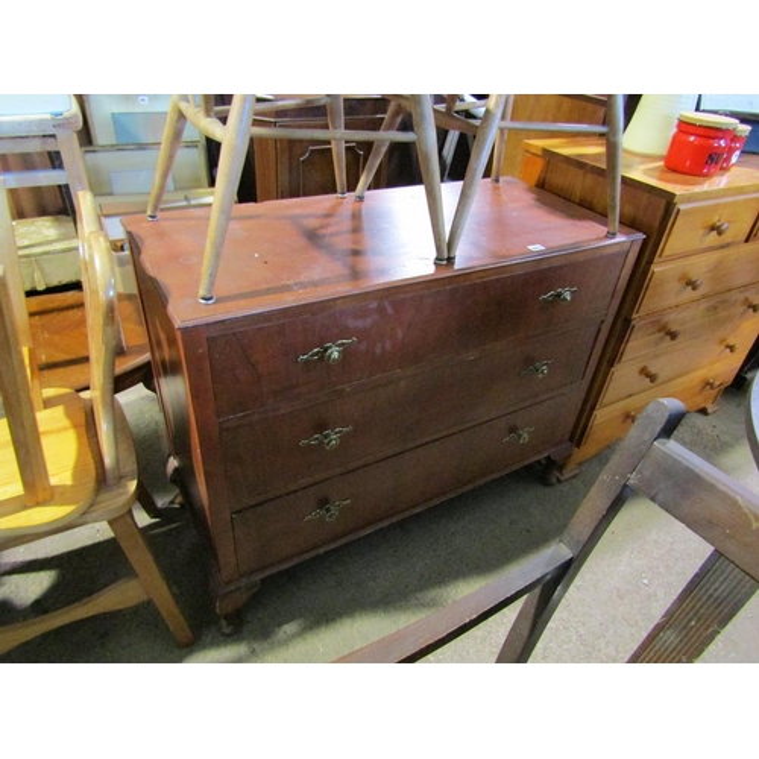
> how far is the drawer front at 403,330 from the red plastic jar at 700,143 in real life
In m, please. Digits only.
0.92
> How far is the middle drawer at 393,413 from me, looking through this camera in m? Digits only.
1.61
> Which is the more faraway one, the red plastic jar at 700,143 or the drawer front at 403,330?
red plastic jar
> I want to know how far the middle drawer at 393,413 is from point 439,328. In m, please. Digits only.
0.23
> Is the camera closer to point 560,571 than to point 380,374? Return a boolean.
true
